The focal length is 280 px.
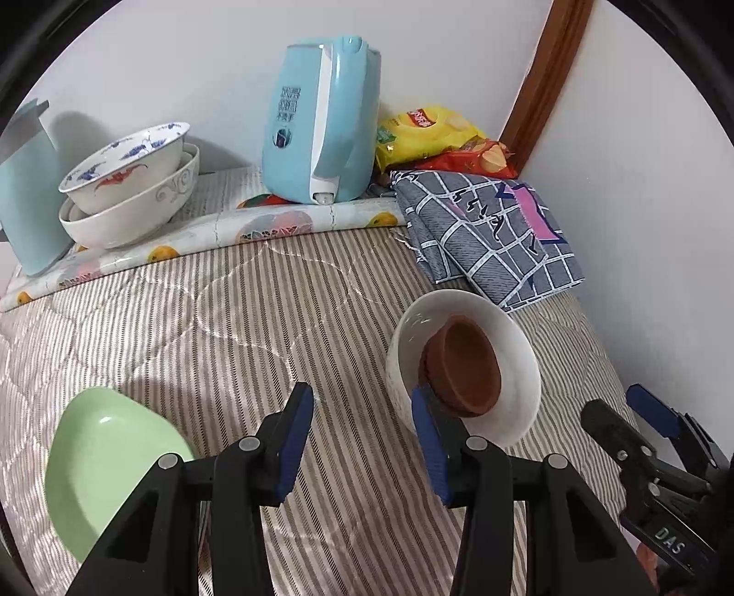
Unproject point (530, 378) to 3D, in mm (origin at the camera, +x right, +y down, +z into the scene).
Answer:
(130, 46, 188)

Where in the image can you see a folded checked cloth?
(486, 234)

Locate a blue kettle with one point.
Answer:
(321, 124)

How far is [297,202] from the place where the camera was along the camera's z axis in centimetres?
31.2

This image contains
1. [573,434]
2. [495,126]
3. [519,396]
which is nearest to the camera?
[519,396]

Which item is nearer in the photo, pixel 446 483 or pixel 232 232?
pixel 446 483

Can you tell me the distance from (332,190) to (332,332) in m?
0.167

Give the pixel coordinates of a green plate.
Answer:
[101,459]

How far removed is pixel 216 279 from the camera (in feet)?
0.799

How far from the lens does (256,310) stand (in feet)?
0.768

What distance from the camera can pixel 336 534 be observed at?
15.0cm

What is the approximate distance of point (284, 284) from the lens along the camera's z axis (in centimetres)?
25.5

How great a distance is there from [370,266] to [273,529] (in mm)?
254

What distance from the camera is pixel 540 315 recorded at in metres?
0.310

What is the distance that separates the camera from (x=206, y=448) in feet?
0.540

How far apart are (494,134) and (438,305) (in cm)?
52.0

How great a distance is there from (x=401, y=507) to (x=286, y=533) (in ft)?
0.272

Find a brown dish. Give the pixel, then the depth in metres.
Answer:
(468, 367), 0.198 metres

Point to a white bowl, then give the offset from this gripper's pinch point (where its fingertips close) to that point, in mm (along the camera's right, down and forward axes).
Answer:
(514, 362), offset (123, 1, 72)

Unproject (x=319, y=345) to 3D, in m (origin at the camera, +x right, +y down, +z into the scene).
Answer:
(-0.036, 0.022, 0.229)

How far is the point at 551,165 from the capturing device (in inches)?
16.55

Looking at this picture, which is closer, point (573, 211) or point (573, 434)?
point (573, 434)
